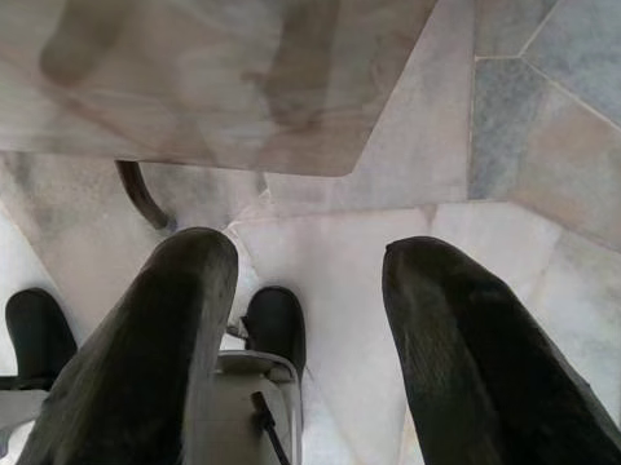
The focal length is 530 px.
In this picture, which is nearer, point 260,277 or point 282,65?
point 282,65

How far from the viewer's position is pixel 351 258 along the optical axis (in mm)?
650

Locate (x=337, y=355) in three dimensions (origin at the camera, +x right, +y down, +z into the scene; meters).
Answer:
(0.032, 0.153, 0.654)

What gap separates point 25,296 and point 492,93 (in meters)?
0.634

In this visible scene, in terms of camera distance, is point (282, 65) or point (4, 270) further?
point (4, 270)

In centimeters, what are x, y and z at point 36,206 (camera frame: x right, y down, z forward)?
(-35.2, -3.4, 64.7)

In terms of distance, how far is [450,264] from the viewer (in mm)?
93

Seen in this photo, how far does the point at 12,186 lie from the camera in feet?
2.120

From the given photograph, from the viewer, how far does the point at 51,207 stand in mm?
647

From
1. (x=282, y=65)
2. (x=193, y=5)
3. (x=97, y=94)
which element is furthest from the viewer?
(x=97, y=94)

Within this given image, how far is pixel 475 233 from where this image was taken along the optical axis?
65.1 centimetres

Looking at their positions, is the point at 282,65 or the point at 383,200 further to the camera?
the point at 383,200

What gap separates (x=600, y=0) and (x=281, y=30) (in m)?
0.627

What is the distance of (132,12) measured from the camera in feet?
0.501

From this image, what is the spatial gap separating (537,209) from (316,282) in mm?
284

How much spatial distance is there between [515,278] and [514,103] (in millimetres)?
212

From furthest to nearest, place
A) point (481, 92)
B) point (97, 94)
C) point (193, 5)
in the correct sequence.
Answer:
point (481, 92) → point (97, 94) → point (193, 5)

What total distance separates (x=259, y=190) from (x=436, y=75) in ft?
0.846

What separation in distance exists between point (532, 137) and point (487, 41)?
128 mm

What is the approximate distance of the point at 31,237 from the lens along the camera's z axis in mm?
649

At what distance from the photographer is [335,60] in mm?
181

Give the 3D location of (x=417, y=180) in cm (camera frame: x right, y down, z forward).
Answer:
(12.9, -6.4, 64.7)

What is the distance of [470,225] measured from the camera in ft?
2.133
